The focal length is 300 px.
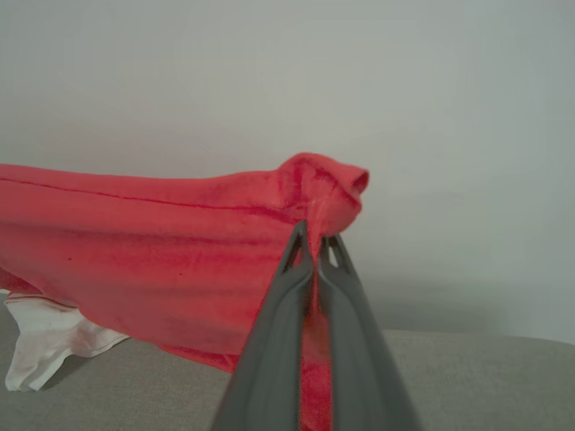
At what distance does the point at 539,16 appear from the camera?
0.665 ft

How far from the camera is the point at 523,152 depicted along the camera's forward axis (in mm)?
277

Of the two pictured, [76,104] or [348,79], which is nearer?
[348,79]

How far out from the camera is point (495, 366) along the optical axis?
24.6 centimetres

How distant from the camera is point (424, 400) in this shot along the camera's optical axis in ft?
0.736

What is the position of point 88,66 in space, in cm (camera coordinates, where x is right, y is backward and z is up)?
(-18.4, -27.7, 13.8)

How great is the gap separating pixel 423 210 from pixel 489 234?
0.336 ft

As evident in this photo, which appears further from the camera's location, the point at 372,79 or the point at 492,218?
the point at 492,218

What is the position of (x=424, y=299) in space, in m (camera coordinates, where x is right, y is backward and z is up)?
(0.224, -0.459, -0.137)

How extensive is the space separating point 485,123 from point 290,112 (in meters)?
0.189

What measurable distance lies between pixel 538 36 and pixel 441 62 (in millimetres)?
77

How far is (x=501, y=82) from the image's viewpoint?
0.238 meters

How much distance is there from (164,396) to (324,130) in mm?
273

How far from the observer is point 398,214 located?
0.349 meters

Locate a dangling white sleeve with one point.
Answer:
(48, 340)

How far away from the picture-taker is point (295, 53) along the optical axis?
0.247 meters

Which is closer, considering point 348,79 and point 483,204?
point 348,79

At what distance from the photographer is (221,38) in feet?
0.810
